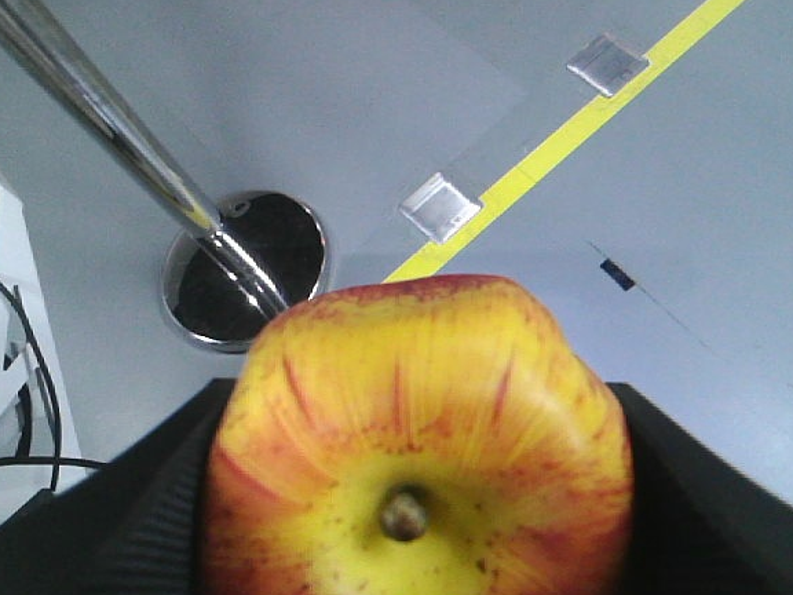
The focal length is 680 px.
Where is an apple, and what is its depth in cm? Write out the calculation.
Position in the image: (420, 455)
Edge pixels: (212, 444), (628, 444)
Span in the image = 628 - 212 = 416 px
True span ≈ 5.9 cm
Depth = focal length · true span / span in the image = 680 · 5.9 / 416 = 9.6 cm
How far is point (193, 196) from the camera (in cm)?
102.0
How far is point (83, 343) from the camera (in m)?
1.256
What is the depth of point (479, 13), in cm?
147.4
